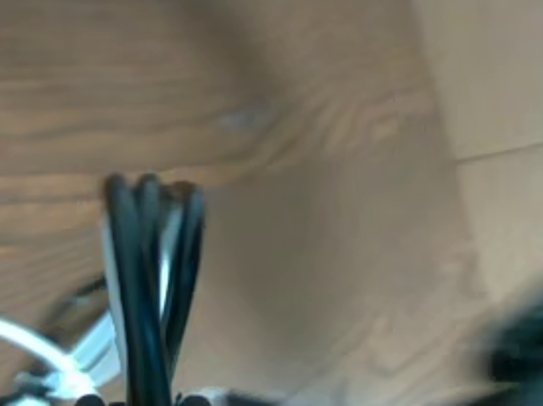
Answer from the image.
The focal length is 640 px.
> Which is the more distant of the spot at (36, 67) and the spot at (338, 170)?
The spot at (338, 170).
> please estimate depth for the spot at (6, 38)
Answer in mm.
310mm.
> Please tell me the depth of the spot at (24, 237) as seen from the camera. Answer in mm.
297mm.
> Checking: how far is the spot at (6, 38) from the spot at (36, 67)? Answer in mm.
22mm.
> Please tell me the depth of the spot at (70, 298) as seen from the camera. Answer in mm.
315mm.
> distance camera the spot at (34, 16)
Answer in mm.
329mm.
> What's the distance to the spot at (26, 353) from the camera position? Answer in mm.
286mm.
